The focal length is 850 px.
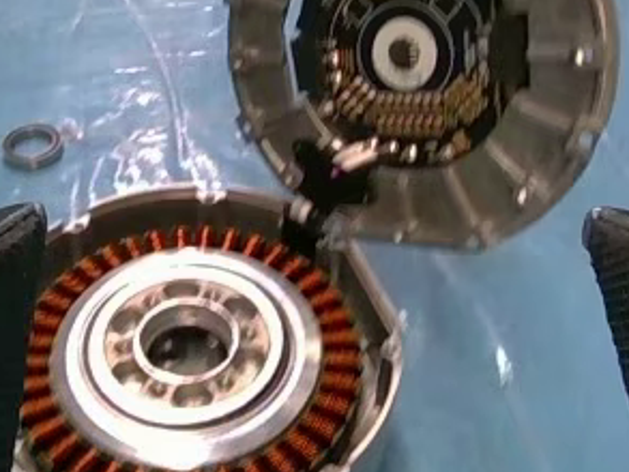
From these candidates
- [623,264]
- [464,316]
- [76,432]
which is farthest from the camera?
[464,316]

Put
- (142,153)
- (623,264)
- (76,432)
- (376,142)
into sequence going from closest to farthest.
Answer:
(623,264) → (76,432) → (376,142) → (142,153)

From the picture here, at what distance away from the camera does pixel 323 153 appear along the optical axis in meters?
0.20

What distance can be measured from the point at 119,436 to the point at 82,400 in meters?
0.01

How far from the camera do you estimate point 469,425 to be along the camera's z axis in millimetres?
206

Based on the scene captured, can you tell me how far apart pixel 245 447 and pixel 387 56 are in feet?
0.29

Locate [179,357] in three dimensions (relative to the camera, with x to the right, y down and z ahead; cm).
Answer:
(-3.0, 2.7, 18.8)

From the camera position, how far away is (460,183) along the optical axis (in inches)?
7.42

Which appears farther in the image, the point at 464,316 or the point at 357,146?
the point at 464,316

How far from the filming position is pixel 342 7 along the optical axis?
0.19 metres

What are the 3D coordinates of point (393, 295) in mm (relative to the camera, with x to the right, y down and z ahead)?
(21, 15, 232)

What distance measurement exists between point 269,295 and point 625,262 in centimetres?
10.6

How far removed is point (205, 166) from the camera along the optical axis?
0.878 feet

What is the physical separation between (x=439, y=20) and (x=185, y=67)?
5.76 inches

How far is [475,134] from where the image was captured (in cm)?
18.5

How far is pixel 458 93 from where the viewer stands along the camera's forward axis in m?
0.18

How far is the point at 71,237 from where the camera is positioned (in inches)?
7.97

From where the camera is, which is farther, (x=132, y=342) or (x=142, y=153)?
(x=142, y=153)

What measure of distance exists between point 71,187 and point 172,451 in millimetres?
117

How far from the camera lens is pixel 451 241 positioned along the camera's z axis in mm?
193

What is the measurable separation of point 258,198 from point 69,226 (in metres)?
0.05

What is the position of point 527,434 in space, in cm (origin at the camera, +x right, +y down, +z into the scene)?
(4.8, 4.5, 20.5)

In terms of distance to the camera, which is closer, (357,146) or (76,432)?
(76,432)
